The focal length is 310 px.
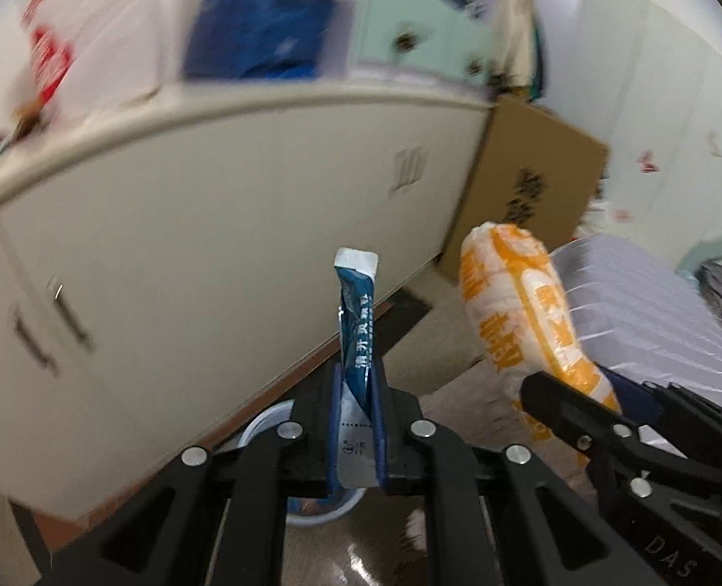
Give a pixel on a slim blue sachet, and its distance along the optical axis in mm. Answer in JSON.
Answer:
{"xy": [357, 328], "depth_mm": 124}

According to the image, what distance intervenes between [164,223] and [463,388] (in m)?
0.44

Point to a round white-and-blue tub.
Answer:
(269, 421)

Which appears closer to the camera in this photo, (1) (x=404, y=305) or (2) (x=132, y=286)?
(2) (x=132, y=286)

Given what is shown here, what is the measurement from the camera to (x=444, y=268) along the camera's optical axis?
1.36 metres

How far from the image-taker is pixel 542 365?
102mm

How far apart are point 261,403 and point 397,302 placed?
648 mm

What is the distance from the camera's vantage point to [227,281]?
1.570ft

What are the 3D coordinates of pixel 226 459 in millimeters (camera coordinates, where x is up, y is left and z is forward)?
(-44, 36, 68)

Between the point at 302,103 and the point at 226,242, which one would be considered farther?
the point at 226,242

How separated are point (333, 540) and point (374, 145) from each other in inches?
35.82

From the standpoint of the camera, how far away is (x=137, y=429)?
46.1cm

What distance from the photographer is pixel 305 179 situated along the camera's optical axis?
0.48 metres

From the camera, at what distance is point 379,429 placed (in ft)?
0.27

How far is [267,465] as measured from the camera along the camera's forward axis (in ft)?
0.20

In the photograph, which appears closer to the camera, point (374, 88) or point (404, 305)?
point (374, 88)

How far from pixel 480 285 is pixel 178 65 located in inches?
32.56

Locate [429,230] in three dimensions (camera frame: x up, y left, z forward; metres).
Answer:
(0.227, -0.250, 1.091)

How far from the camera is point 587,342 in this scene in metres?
0.20
